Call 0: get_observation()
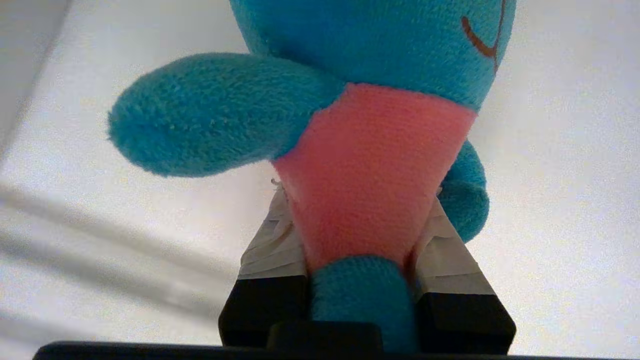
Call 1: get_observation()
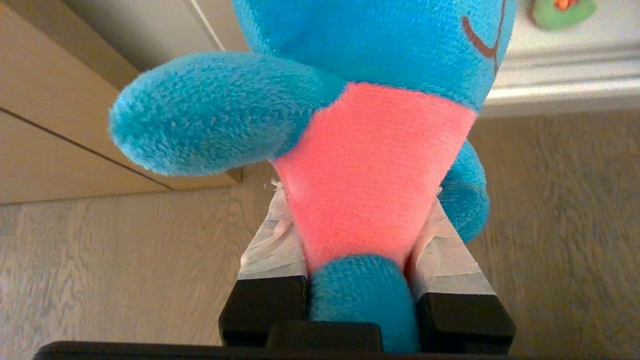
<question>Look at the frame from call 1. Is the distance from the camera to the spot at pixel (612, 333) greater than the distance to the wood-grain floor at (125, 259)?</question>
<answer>no</answer>
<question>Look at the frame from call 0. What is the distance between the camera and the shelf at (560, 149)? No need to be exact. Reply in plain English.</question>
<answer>Estimated at 0.20 m.</answer>
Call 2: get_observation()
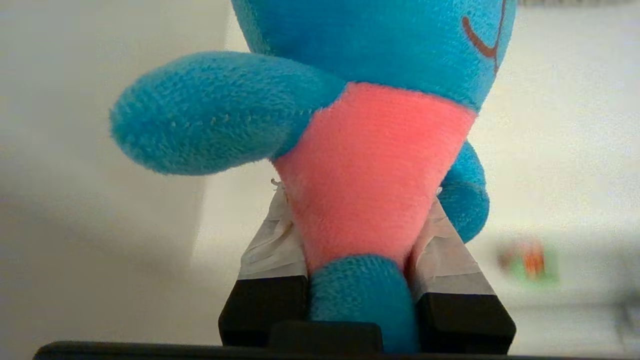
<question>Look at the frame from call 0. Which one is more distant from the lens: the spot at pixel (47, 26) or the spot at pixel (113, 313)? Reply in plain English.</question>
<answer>My answer is the spot at pixel (113, 313).</answer>
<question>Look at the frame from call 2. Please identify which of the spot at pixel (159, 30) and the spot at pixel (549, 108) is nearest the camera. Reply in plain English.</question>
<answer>The spot at pixel (159, 30) is closer to the camera.</answer>
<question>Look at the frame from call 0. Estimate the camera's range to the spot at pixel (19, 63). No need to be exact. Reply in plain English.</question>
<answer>That's 0.13 m.</answer>
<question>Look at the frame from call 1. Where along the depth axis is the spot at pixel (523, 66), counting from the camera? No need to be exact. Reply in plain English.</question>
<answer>Roughly 0.64 m.</answer>
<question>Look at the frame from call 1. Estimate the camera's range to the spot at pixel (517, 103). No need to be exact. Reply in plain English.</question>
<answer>Roughly 0.65 m.</answer>
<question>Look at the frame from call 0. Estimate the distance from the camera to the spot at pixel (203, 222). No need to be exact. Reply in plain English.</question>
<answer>Maybe 0.17 m.</answer>
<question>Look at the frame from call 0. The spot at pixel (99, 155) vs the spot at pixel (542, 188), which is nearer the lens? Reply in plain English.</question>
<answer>The spot at pixel (99, 155).</answer>
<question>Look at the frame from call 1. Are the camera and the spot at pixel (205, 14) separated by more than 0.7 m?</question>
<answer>no</answer>
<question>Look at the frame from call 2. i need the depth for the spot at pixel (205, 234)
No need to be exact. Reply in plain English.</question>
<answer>About 0.27 m.</answer>
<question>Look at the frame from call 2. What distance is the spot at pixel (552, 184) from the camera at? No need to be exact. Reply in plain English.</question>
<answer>Its depth is about 0.29 m.</answer>
